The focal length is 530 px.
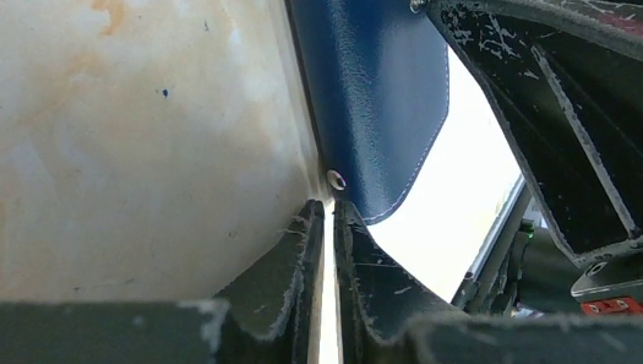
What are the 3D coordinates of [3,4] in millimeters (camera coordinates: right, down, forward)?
(-44, -25, 72)

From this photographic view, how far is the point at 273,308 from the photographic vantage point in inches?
3.04

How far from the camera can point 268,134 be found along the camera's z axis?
5.13 inches

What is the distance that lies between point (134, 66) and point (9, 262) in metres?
0.037

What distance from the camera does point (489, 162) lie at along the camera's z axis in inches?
13.04

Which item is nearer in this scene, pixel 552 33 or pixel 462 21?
pixel 552 33

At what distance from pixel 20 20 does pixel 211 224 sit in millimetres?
58

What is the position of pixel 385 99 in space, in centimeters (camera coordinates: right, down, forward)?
(1.8, -2.3, 14.9)

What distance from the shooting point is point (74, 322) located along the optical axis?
0.111ft

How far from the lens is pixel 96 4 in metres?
0.084

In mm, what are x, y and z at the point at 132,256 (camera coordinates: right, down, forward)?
(-36, 14, 101)

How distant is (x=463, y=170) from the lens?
0.283 meters

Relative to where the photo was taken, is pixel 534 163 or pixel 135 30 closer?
pixel 135 30

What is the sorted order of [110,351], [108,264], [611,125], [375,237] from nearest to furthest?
[110,351] < [108,264] < [611,125] < [375,237]

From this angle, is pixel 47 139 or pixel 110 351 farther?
pixel 47 139

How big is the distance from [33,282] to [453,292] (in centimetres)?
26.3

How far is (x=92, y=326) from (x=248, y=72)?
9.2 cm

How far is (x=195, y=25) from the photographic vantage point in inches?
4.04

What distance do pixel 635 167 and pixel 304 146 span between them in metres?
0.080

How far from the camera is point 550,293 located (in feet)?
1.219

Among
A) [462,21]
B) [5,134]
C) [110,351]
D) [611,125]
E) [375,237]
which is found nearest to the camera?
[110,351]

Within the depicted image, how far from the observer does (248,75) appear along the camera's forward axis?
0.119m

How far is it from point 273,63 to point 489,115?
0.704 feet
